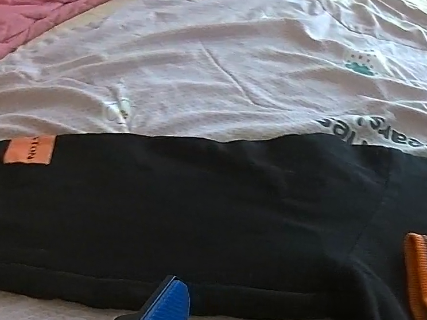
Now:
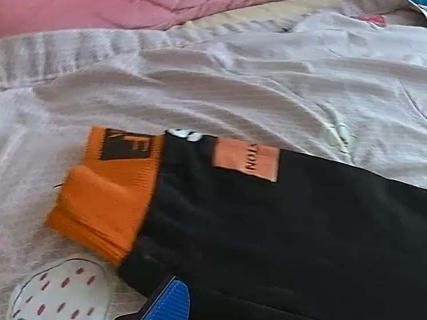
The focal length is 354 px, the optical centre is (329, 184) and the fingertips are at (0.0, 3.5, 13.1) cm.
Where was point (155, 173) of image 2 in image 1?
out of view
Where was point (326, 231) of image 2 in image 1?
[81, 195]
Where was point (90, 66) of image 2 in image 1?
out of view
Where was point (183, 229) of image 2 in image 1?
out of view
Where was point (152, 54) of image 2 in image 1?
out of view
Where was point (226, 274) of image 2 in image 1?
[0, 245]
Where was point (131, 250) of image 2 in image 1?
out of view
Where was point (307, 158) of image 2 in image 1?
[81, 137]
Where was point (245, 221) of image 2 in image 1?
[20, 200]
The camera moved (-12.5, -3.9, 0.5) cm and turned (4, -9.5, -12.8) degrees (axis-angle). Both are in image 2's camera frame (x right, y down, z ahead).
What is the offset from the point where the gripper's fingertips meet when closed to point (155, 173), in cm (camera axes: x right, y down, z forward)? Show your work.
In image 1: out of view, so can't triangulate
Depth by eye ≈ 18.3 cm
Right of the camera ≈ -9.9 cm
Down from the camera ≈ -0.6 cm
From the fingertips = (right, down, depth) - fingertips = (-9.9, -0.6, 18.3) - (0.0, 3.5, 13.1) = (-9.9, -4.1, 5.2) cm
If I closed now, would that point be between the fingertips? no
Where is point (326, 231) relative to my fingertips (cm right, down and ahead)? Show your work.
In image 1: (81, 195)
Lens distortion: too large to triangulate
Depth by eye ≈ 20.9 cm
Right of the camera = (x - centre x) · depth / focal length = (326 - 329) · 20.9 / 354 = -0.2 cm
Down from the camera = (y - centre y) · depth / focal length = (231 - 184) · 20.9 / 354 = 2.8 cm
From the fingertips = (right, down, depth) - fingertips = (-0.2, 2.8, 20.9) - (0.0, 3.5, 13.1) = (-0.2, -0.7, 7.8) cm
If I closed now, would that point be between the fingertips? no
